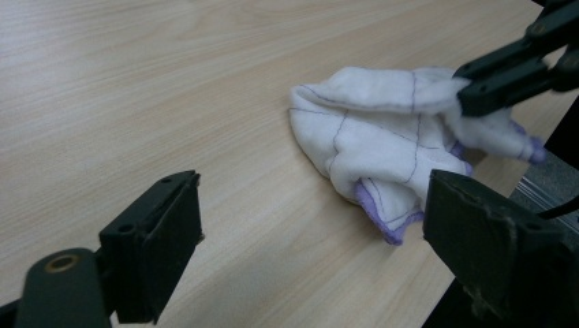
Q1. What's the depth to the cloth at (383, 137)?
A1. 16.6 cm

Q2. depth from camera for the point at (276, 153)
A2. 17.8 cm

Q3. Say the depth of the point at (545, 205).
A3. 106.7 cm

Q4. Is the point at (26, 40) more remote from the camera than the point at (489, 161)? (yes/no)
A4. no

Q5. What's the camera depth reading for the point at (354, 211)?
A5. 16.5 cm

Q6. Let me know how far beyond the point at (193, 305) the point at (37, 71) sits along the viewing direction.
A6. 5.5 cm

